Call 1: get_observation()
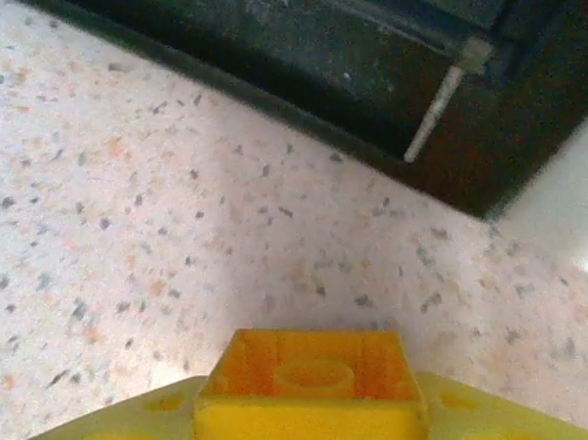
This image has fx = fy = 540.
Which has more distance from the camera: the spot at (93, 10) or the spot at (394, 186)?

the spot at (394, 186)

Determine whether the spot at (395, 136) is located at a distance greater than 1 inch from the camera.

yep

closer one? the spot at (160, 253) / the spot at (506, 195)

the spot at (506, 195)

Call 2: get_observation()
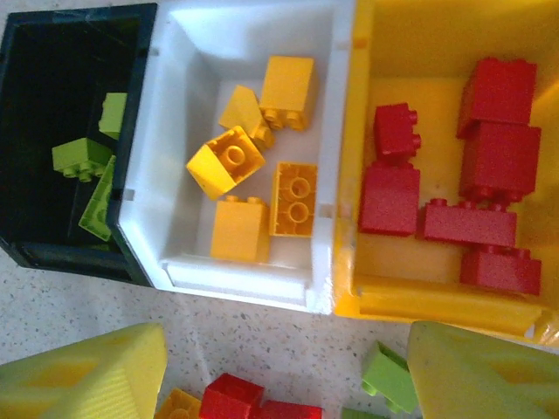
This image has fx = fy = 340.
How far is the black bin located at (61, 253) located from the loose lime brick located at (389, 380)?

approx. 9.2 inches

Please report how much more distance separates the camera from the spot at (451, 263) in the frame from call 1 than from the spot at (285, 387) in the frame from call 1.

approx. 0.8 inches

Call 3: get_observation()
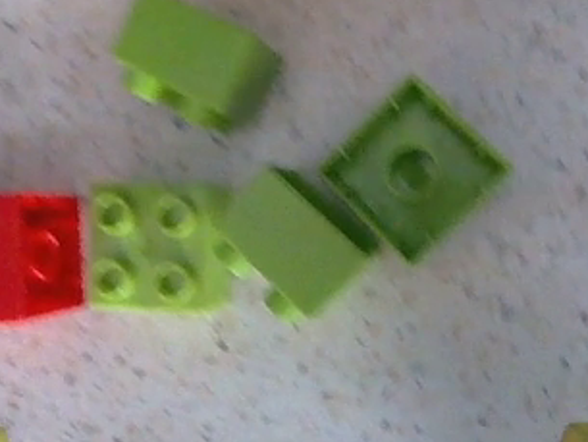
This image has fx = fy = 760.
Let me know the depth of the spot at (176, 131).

approx. 8.1 inches

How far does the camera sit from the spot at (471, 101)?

approx. 7.4 inches

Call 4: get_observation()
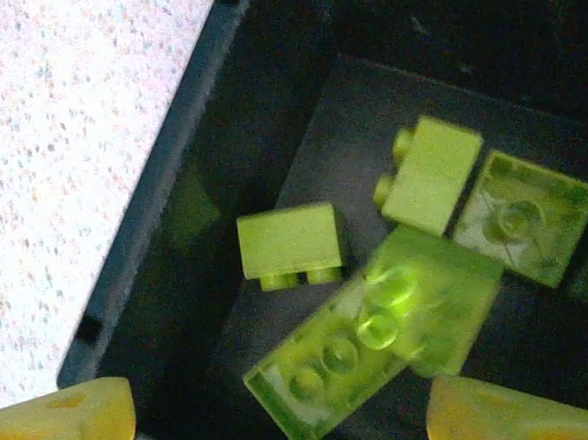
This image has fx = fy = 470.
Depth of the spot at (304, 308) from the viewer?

approx. 6.9 inches

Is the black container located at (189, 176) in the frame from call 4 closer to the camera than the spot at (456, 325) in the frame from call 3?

yep

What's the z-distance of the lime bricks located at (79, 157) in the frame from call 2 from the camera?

approx. 10.3 inches

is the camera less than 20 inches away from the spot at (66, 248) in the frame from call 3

yep

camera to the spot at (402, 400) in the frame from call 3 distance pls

approx. 7.6 inches

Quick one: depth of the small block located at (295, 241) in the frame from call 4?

approx. 5.8 inches

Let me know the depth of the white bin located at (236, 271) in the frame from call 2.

approx. 8.2 inches

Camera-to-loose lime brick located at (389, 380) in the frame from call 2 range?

approx. 7.6 inches

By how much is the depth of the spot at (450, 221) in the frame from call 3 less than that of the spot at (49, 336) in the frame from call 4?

1.4 inches

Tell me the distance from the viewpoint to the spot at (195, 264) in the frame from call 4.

approx. 5.4 inches

